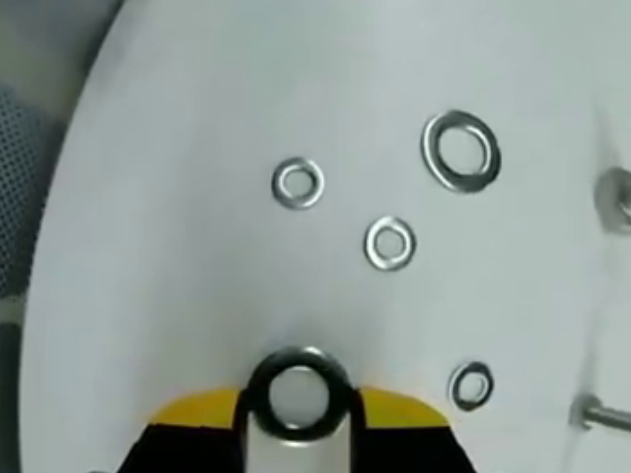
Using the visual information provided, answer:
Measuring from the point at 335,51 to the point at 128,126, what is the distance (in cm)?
9.6

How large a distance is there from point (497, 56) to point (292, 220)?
13.0cm

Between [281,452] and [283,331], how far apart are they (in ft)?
0.149

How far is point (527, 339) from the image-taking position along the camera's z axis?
0.132 meters

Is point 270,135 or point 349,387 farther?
point 270,135

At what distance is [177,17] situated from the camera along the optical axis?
157mm

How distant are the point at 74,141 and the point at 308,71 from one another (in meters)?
0.109

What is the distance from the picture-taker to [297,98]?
0.487 ft

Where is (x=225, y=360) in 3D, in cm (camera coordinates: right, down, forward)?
(-3.1, 4.4, 12.8)

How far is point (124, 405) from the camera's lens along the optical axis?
0.401 ft

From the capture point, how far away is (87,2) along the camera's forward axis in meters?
0.149

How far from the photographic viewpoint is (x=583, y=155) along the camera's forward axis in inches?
5.91

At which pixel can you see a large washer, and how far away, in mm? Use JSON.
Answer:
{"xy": [299, 396], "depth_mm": 126}

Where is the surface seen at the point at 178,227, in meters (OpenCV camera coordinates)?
(-0.051, -0.003, 0.136)

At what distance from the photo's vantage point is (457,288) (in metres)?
0.136

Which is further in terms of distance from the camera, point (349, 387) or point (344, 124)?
point (344, 124)

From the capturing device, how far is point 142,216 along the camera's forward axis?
0.448ft
